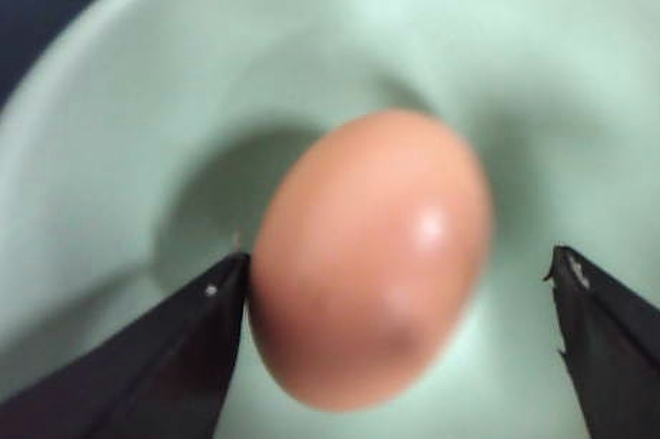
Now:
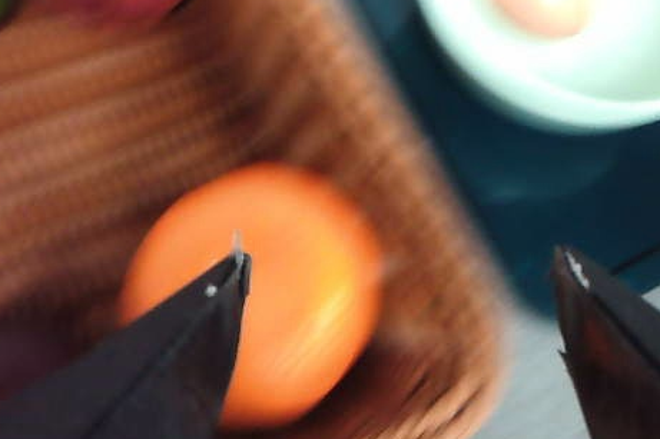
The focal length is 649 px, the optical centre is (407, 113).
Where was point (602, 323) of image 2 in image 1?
on the gripper
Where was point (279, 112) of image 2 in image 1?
out of view
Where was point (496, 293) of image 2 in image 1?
out of view
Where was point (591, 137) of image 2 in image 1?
out of view
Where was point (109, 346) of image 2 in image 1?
on the gripper
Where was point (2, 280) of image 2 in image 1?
out of view
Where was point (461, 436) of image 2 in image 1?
out of view
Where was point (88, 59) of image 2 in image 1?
out of view
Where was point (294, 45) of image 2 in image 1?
out of view
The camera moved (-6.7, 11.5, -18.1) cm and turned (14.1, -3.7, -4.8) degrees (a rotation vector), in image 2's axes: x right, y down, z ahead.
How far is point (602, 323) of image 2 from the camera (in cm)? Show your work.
In image 1: it moves with the camera, so can't triangulate
Estimated depth ≈ 10.1 cm
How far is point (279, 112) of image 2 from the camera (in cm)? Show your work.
In image 1: out of view, so can't triangulate
Estimated depth ≈ 26.0 cm
